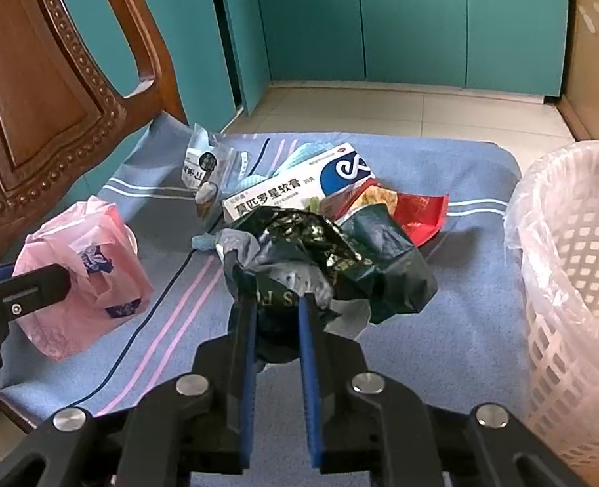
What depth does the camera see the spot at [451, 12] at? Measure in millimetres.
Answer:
1269 mm
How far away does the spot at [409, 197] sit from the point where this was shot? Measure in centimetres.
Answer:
30.2 cm
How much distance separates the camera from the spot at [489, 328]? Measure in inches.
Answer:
9.6 in
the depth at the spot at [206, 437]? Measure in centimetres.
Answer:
7.0 cm
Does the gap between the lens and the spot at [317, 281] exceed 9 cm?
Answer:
yes
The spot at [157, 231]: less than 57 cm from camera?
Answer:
yes
